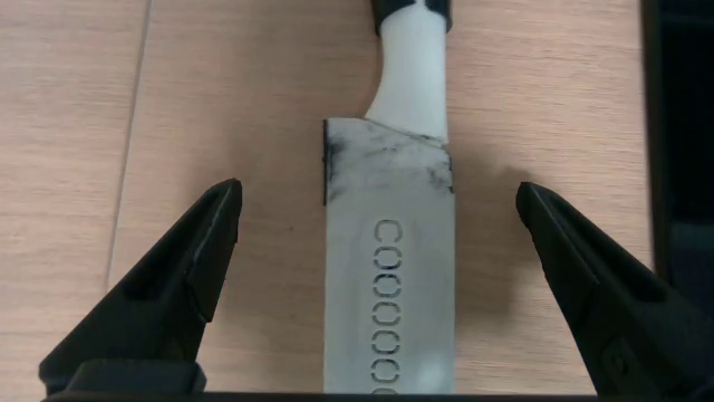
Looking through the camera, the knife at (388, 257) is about 12 centimetres away.
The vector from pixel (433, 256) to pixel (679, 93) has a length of 14 centimetres.
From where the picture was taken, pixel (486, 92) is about 16 centimetres away.
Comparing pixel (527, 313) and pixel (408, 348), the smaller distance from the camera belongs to pixel (408, 348).
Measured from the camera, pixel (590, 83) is 16 centimetres away.
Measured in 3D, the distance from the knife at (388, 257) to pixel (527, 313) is 7 centimetres.
